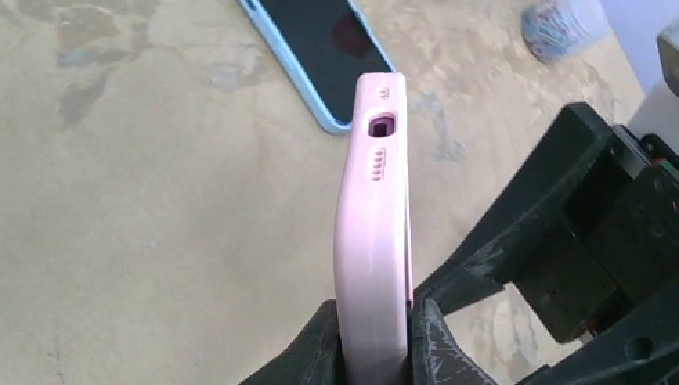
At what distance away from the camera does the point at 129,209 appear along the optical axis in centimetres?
29.5

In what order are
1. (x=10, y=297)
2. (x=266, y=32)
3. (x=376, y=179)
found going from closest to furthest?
1. (x=376, y=179)
2. (x=10, y=297)
3. (x=266, y=32)

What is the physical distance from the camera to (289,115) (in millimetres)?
363

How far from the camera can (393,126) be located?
0.408 ft

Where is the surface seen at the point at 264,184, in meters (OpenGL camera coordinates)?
(-0.040, 0.004, -0.340)

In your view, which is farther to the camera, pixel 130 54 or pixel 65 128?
pixel 130 54

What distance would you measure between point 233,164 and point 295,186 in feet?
0.128

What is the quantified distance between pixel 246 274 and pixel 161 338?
0.054 m

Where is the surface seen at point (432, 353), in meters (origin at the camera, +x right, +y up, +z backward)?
(0.016, -0.028, -0.101)

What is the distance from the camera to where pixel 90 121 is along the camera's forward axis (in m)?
0.297

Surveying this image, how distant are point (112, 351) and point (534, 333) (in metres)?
0.298

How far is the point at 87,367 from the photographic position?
26.6cm

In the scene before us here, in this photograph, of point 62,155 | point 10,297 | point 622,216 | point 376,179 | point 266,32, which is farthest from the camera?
point 266,32

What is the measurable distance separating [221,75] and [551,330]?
222 mm

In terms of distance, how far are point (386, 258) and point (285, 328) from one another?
0.234 m

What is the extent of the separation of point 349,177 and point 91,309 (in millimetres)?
204

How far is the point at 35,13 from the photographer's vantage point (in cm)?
29.6

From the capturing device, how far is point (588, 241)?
237 millimetres

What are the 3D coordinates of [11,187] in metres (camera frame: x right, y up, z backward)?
(-0.138, 0.002, -0.270)

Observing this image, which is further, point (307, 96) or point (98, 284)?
point (307, 96)

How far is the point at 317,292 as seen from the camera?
339mm

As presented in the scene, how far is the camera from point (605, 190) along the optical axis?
0.753ft

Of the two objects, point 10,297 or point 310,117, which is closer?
point 10,297
